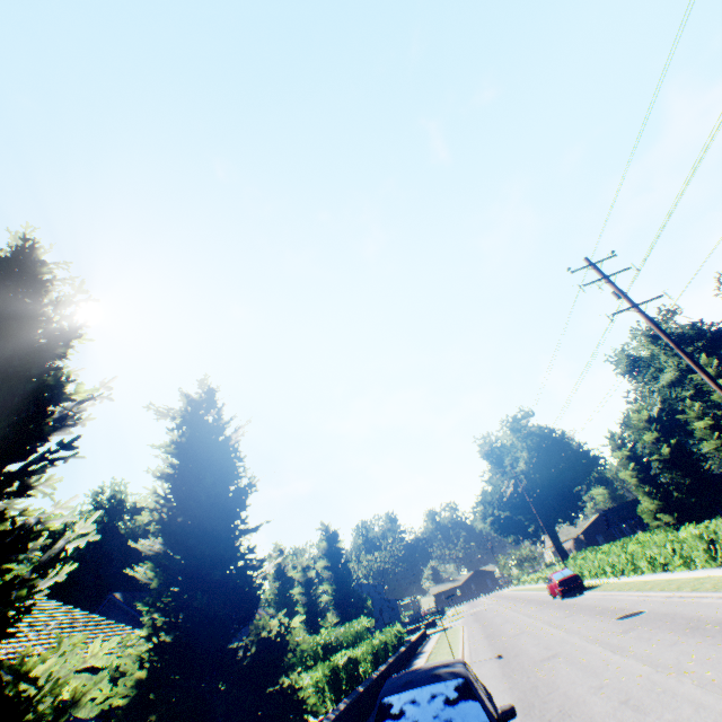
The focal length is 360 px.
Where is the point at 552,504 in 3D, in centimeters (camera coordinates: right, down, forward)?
(2789, 2098, 5266)

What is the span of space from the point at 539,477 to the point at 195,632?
182ft

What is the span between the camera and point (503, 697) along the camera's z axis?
31.1ft

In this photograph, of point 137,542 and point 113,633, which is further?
point 137,542

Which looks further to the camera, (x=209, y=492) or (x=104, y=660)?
(x=209, y=492)

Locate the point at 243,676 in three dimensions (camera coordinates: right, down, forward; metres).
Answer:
(-2.63, 7.04, 8.06)

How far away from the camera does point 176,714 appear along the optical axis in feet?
22.1

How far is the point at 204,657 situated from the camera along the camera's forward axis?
7.96 meters

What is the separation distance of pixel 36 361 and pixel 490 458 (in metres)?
66.9

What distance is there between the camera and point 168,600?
868 cm

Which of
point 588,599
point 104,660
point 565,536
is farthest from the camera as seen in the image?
point 565,536

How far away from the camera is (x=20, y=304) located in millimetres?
6195

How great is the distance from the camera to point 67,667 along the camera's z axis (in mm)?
4703

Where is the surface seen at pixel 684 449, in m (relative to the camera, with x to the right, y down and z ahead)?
(34.89, 9.56, 38.97)

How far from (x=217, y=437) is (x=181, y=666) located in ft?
17.7

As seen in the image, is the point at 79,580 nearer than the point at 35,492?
No

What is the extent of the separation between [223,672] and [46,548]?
173 feet

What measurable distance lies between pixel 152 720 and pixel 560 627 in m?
16.1

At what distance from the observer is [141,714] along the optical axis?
7.60 m

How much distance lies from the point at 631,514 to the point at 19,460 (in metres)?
60.6

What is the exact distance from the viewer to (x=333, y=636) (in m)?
21.7

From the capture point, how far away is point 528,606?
96.5 feet

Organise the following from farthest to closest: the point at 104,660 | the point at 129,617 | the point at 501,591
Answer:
1. the point at 501,591
2. the point at 129,617
3. the point at 104,660
